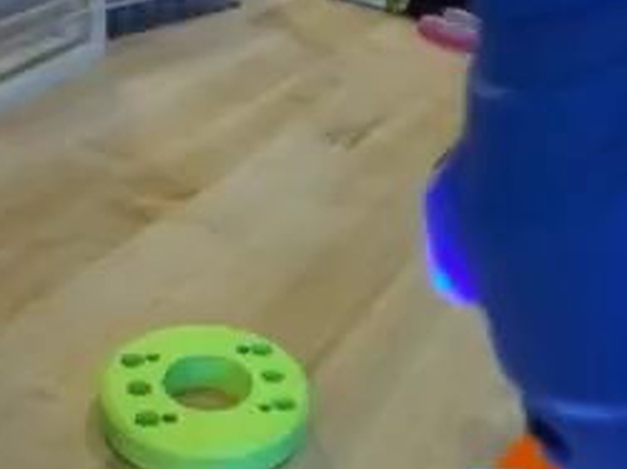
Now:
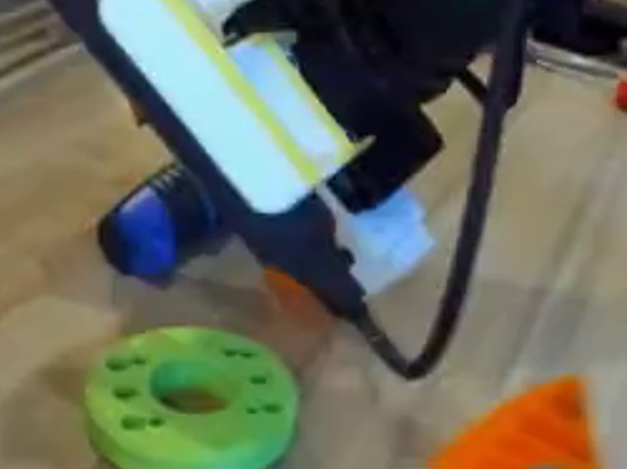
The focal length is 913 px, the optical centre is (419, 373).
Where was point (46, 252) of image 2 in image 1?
[61, 249]
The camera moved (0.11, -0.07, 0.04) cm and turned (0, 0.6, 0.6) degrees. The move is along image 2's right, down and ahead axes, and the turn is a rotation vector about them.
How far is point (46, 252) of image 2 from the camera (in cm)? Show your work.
Same point in image 1: (61, 249)
Lens distortion: small
With the camera's turn undone = (61, 249) rotated by (0, -0.6, -0.6) degrees = (49, 252)
Shift in x = 49 − 46 = 3 px, too small to triangulate
Depth ≈ 48.0 cm
